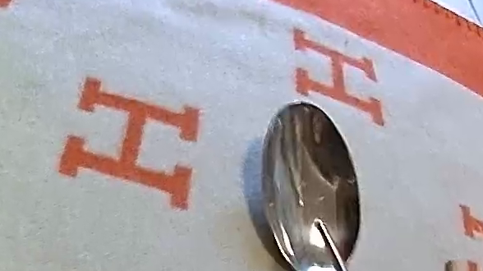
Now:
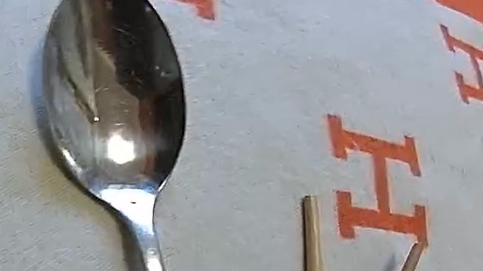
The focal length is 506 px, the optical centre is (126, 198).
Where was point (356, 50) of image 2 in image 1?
[477, 159]
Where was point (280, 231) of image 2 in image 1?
out of view
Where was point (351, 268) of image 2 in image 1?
out of view
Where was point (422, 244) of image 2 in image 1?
out of view
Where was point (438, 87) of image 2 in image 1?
out of view
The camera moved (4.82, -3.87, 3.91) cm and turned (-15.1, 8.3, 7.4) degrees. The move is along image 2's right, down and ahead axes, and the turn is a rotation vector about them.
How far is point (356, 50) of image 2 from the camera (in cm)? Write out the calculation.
Match in image 1: (477, 159)
Lens distortion: too large to triangulate
Estimated depth ≈ 18.1 cm
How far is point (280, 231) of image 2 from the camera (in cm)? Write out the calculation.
Match in image 1: out of view, so can't triangulate
Estimated depth ≈ 15.1 cm
